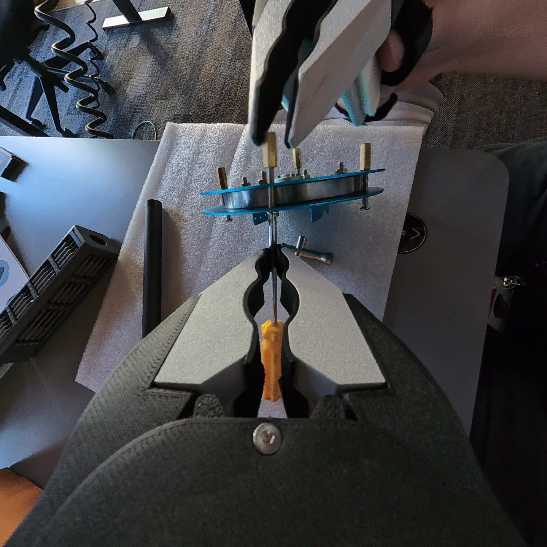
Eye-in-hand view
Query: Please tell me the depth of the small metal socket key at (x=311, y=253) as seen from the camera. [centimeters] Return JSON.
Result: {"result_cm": 20.1}
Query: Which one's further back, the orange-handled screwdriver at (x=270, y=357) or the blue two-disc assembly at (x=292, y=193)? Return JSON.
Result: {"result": "orange-handled screwdriver"}
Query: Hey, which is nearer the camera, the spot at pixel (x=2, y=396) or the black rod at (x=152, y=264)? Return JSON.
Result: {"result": "black rod at (x=152, y=264)"}
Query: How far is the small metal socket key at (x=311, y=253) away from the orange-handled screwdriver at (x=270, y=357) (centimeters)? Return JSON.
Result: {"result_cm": 8.9}
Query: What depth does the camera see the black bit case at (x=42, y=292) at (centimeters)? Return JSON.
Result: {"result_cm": 24.6}
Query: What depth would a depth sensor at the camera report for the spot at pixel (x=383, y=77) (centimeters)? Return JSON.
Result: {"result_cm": 13.7}
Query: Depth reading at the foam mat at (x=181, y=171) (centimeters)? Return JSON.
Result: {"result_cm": 27.3}
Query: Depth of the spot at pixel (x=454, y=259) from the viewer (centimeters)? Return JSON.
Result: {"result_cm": 17.8}
